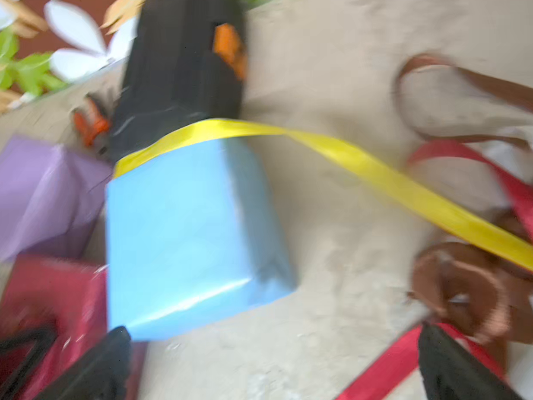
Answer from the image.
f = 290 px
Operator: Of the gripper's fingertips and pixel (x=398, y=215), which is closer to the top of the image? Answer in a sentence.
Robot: Pixel (x=398, y=215) is closer to the top edge than the gripper's fingertips.
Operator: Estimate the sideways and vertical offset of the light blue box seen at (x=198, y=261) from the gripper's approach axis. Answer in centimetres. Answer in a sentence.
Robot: The alignment correction needed for the light blue box seen at (x=198, y=261) in the gripper frame is 5.6 cm to the left and 5.9 cm down.
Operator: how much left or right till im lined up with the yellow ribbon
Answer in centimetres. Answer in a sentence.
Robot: To be in line with the yellow ribbon, the fingertips should slide 11.6 cm to the right.
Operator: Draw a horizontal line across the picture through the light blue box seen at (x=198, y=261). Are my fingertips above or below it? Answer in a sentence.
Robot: The fingertips appear below the light blue box seen at (x=198, y=261) in the picture.
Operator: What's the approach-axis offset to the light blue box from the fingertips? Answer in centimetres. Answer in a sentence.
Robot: Along where the gripper points, the separation between its tips and the light blue box is 10.1 cm.
